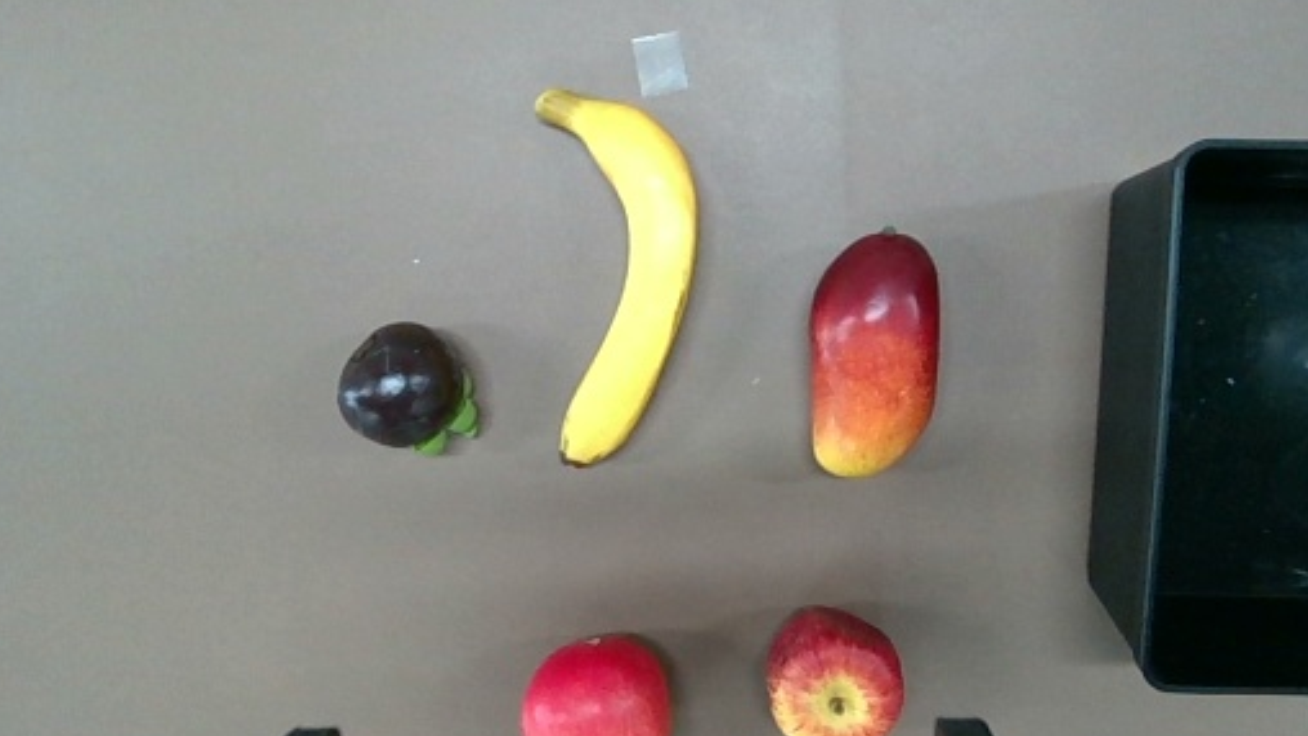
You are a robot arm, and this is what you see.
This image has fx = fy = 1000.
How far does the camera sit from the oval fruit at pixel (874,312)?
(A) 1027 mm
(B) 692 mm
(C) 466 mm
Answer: C
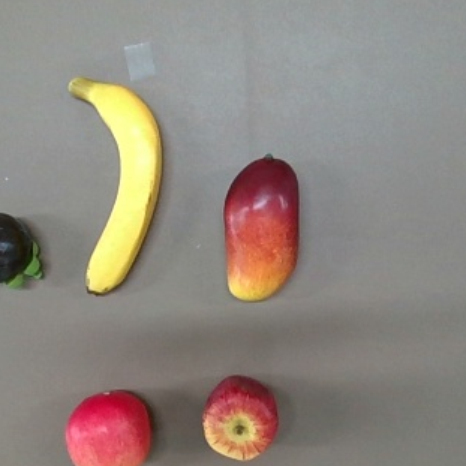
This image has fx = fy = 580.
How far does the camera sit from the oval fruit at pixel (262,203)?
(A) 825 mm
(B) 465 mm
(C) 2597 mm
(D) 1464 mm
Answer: B
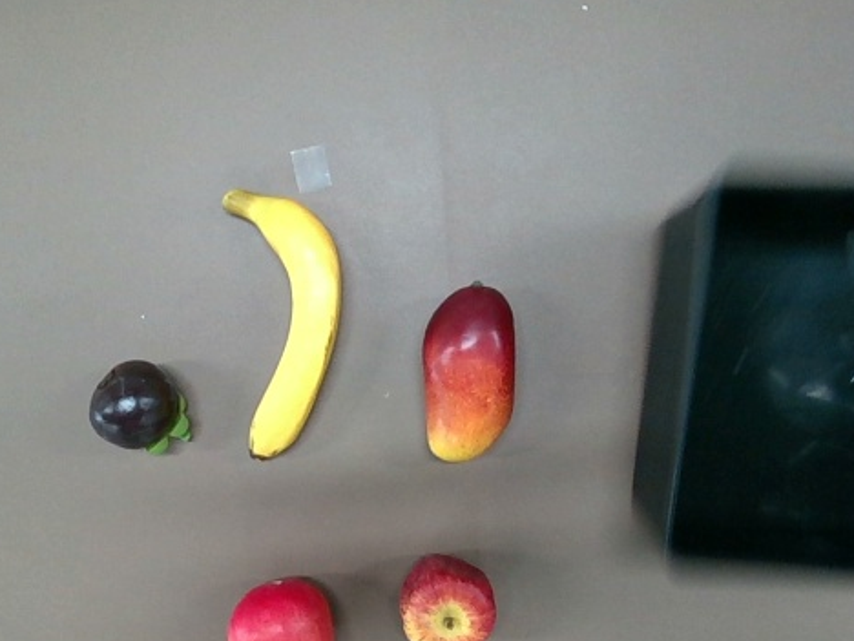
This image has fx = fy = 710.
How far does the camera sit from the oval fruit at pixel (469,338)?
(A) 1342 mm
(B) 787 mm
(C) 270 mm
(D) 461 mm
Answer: D
